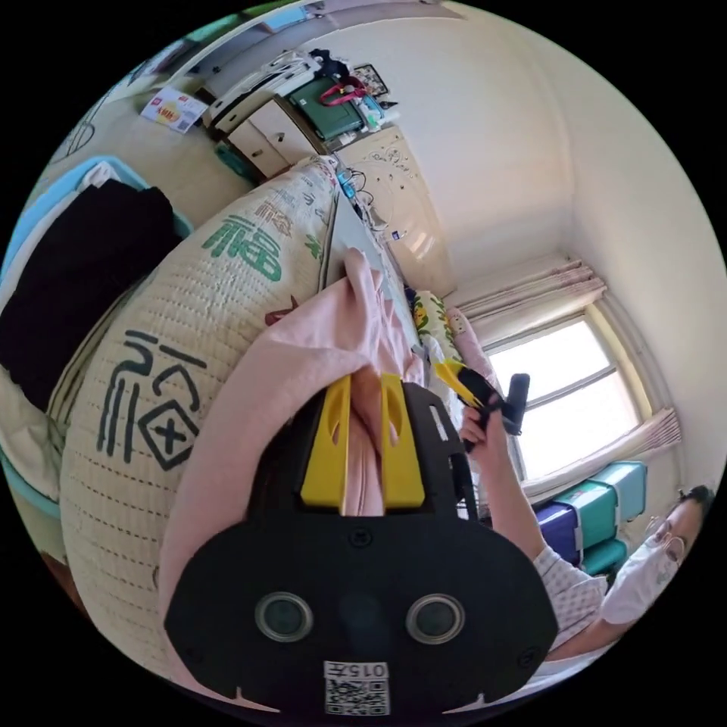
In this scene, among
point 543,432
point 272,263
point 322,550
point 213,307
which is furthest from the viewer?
point 543,432

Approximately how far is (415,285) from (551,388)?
2.151 meters

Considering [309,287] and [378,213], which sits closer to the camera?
[309,287]

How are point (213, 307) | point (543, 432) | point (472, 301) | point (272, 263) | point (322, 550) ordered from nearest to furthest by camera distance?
point (322, 550), point (213, 307), point (272, 263), point (543, 432), point (472, 301)

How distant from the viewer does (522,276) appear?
7.286 feet

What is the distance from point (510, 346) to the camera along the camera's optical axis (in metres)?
2.369

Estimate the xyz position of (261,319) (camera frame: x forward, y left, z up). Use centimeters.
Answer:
(19.5, 10.6, 5.2)

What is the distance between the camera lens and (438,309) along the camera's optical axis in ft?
6.646

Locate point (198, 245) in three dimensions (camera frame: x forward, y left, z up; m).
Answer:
(0.162, 0.183, 0.135)

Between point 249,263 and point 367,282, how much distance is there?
0.224 meters

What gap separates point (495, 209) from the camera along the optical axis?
1.773 meters

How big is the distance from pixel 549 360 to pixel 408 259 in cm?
216.0

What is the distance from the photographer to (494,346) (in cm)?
245.0

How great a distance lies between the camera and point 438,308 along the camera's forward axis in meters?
2.034

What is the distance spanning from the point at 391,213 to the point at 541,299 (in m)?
2.031

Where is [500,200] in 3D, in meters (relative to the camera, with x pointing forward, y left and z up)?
(1.664, -1.533, 1.954)

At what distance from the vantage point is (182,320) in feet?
0.405

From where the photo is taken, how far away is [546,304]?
194.7 centimetres

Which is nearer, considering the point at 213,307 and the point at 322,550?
the point at 322,550

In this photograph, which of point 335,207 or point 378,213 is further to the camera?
point 378,213

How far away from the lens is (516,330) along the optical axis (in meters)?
2.164

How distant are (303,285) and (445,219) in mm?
2523

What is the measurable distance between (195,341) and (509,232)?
3190 millimetres
